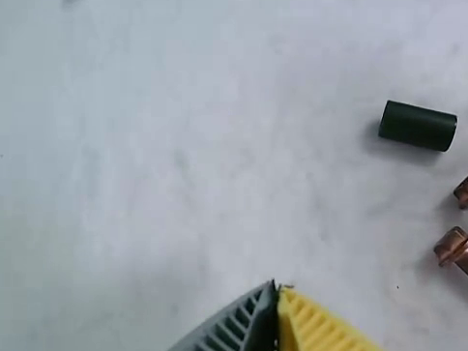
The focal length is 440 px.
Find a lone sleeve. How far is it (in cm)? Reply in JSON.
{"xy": [417, 125], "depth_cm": 18.9}
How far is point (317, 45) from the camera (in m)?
0.212
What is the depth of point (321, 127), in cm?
20.0
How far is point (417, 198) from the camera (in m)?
0.191
